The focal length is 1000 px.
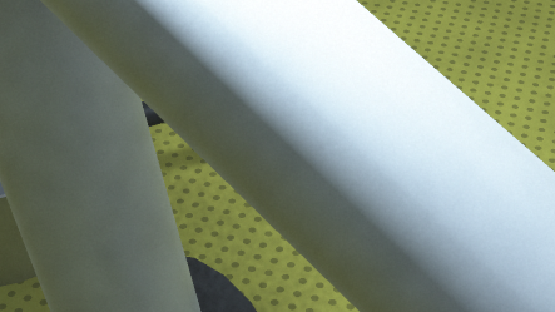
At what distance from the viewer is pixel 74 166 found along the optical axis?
0.462m

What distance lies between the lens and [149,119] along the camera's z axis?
2.711 ft

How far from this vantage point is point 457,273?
0.989 feet

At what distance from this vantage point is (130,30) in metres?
0.342

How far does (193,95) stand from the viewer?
1.099ft

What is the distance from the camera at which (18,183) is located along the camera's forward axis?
18.59 inches

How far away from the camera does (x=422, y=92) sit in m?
0.323

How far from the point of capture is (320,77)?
320 millimetres

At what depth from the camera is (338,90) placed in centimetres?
31.8
